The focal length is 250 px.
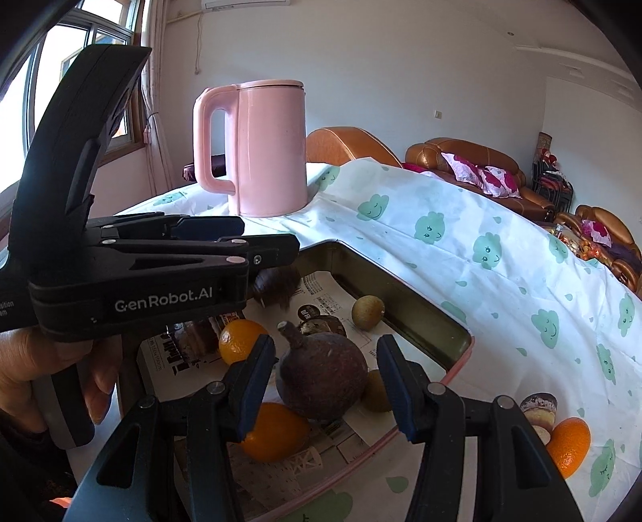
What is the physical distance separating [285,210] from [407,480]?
0.368 m

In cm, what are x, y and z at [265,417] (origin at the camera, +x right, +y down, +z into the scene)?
(-2.9, 7.0, 10.6)

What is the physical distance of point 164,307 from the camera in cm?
6.5

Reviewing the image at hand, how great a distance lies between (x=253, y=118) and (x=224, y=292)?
1.017 feet

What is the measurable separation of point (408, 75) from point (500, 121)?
162.1 cm

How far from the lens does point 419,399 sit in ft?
0.236

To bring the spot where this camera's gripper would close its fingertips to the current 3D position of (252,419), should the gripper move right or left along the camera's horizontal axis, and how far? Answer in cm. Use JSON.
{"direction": "left", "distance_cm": 2.7}

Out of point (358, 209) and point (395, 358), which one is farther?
point (358, 209)

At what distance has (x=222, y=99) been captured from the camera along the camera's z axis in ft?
0.820

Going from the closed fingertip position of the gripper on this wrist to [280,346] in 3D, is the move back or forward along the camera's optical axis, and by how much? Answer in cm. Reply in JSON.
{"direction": "forward", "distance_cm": 4.6}

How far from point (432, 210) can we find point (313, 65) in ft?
7.448

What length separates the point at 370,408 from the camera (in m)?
0.135

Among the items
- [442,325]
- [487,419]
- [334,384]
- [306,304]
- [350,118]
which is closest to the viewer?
[487,419]

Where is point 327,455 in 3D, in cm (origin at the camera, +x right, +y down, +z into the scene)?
(0.2, 10.2, 11.4)

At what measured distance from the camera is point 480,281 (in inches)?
9.74

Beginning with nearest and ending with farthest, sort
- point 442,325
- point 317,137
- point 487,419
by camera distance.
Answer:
point 487,419
point 442,325
point 317,137

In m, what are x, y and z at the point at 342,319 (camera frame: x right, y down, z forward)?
(0.016, 0.035, 0.203)

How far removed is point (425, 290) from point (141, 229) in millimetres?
240

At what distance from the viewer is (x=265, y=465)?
0.107m

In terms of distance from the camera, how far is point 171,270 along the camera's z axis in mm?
64

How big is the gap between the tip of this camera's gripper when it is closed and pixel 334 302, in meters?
0.090

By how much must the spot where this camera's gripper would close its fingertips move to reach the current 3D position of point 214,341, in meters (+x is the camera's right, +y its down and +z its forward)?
(-0.075, 0.008, 0.022)

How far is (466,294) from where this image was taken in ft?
0.759

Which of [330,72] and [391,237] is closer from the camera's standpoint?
[391,237]

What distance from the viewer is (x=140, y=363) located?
140 millimetres

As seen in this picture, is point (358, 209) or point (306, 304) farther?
point (358, 209)

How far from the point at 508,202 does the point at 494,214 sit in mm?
2463
